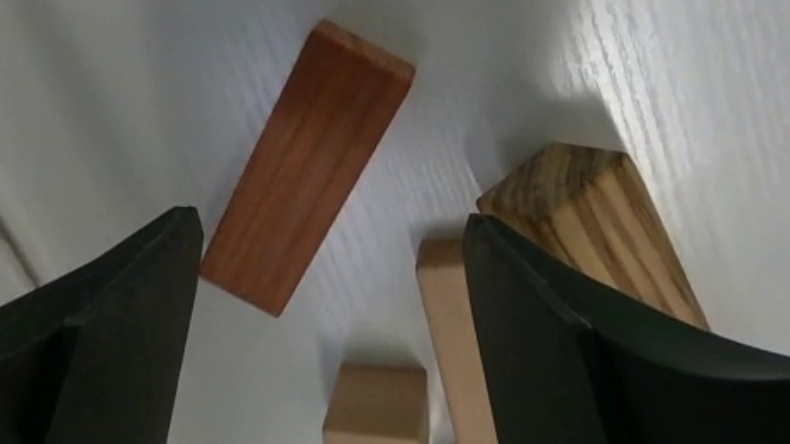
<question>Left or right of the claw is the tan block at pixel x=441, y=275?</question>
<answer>Right</answer>
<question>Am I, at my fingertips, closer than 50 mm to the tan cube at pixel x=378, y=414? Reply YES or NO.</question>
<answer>NO</answer>
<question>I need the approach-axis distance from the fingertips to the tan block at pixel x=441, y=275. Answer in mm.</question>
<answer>11 mm</answer>
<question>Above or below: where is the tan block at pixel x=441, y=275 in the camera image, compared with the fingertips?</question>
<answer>Below</answer>
